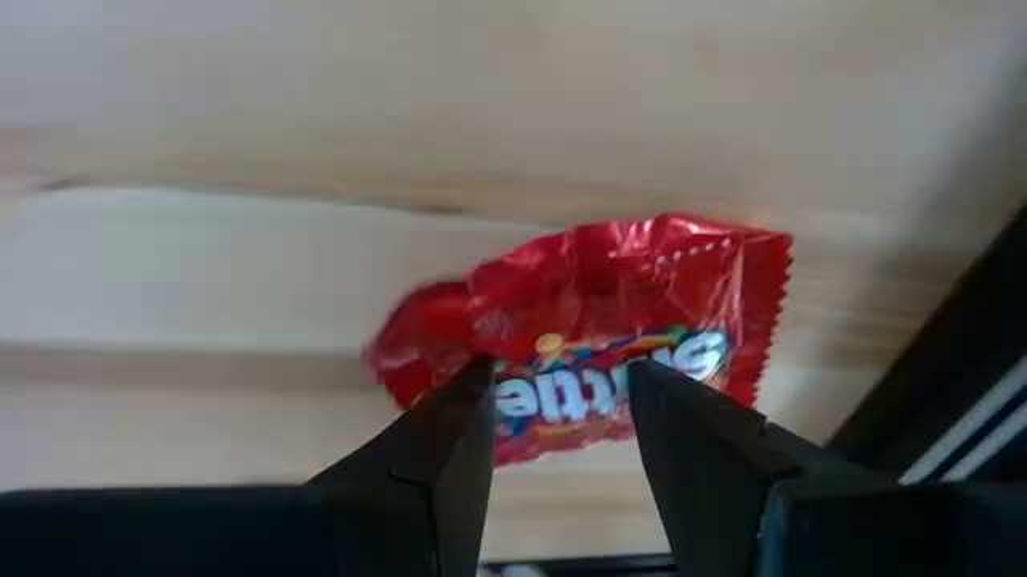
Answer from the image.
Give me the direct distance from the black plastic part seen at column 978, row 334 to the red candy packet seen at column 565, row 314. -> 9.9 cm
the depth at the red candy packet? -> 10.7 cm
